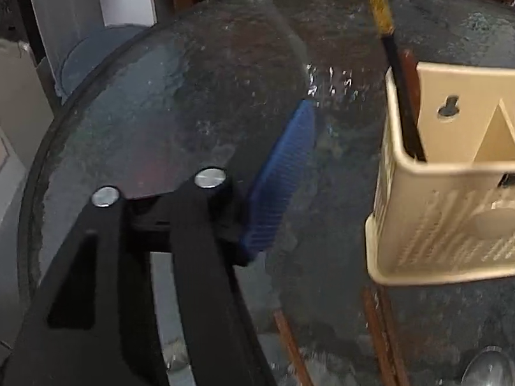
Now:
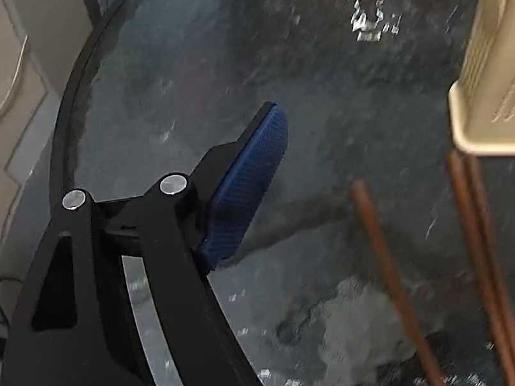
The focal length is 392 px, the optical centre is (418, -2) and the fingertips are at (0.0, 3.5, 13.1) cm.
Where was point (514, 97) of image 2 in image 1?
[415, 248]
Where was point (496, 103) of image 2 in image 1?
[398, 253]
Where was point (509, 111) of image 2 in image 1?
[414, 257]
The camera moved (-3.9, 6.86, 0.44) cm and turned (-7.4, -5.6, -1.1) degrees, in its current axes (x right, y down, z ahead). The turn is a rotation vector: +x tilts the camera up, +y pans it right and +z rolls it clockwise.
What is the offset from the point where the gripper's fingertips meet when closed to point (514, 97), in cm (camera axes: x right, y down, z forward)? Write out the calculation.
In image 1: (415, 248)
Lens distortion: too large to triangulate
Depth by eye ≈ 21.1 cm
Right of the camera ≈ 5.4 cm
Down from the camera ≈ 5.5 cm
Offset = (right, down, depth) - fingertips = (5.4, 5.5, 21.1) - (0.0, 3.5, 13.1) = (5.4, 2.0, 8.0) cm
Would closing now pinch that exact spot? no
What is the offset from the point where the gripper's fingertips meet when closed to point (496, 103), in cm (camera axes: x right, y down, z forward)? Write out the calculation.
In image 1: (398, 253)
Lens distortion: too large to triangulate
Depth by eye ≈ 21.6 cm
Right of the camera ≈ 4.5 cm
Down from the camera ≈ 6.0 cm
Offset = (right, down, depth) - fingertips = (4.5, 6.0, 21.6) - (0.0, 3.5, 13.1) = (4.5, 2.5, 8.5) cm
Would closing now pinch that exact spot? no
